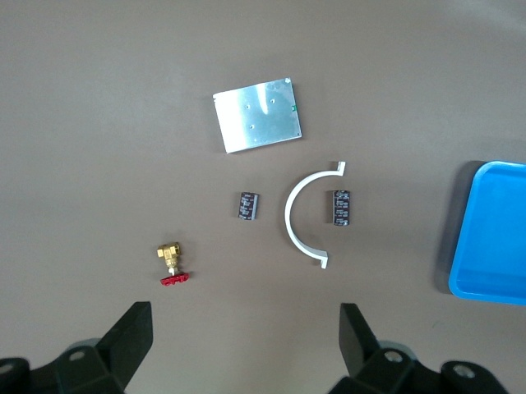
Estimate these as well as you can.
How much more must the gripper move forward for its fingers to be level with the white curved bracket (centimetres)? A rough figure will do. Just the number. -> 42
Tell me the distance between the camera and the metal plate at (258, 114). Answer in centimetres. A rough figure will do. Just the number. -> 53
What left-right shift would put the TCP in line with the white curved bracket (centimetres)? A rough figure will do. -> right: 10
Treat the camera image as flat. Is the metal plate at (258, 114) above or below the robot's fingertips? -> above
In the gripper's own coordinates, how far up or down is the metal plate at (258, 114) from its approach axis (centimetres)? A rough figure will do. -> up: 17
